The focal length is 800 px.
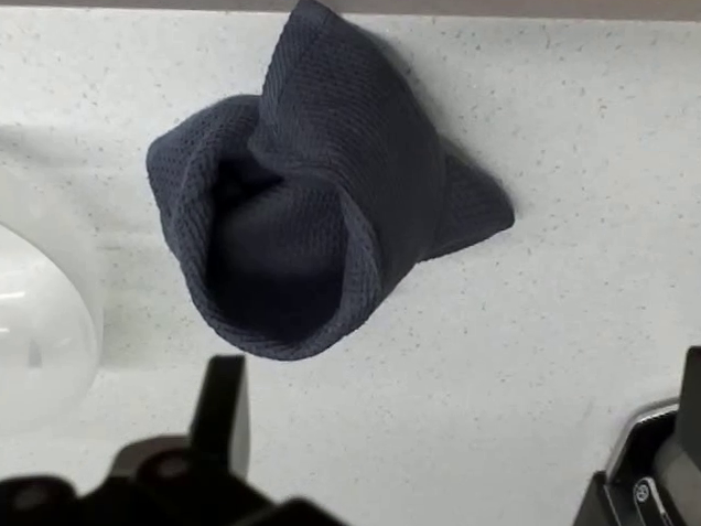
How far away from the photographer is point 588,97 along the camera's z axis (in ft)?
1.532

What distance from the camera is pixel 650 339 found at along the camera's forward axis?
1.963 feet

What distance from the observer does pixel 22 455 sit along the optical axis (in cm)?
65.4

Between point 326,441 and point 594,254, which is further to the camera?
point 326,441

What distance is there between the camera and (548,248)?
53.7cm

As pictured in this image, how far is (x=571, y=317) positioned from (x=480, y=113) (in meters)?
0.186

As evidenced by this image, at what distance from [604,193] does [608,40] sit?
0.103 meters

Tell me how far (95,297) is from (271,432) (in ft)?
0.798

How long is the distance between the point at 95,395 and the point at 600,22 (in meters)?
0.437

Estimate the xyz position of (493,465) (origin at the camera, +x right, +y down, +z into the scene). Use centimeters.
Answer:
(12.2, 17.5, 69.3)

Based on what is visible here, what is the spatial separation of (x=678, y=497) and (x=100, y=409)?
434mm

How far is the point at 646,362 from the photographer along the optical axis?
2.015 ft

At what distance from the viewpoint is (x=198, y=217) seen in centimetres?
40.2

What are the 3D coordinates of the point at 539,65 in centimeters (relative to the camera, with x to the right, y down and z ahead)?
(10.4, -10.8, 45.3)

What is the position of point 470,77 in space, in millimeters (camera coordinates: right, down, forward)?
(66, -103, 454)

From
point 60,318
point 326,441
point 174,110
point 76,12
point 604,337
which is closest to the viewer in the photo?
point 76,12

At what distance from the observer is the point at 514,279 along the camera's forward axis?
555mm

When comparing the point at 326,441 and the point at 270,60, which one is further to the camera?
the point at 326,441

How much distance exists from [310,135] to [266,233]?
0.243 ft

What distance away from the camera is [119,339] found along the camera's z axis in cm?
57.3

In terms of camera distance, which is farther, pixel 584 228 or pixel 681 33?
pixel 584 228

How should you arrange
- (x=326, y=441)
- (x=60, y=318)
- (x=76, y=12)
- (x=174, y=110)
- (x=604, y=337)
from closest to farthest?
(x=76, y=12), (x=174, y=110), (x=60, y=318), (x=604, y=337), (x=326, y=441)

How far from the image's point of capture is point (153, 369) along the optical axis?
59.5 cm
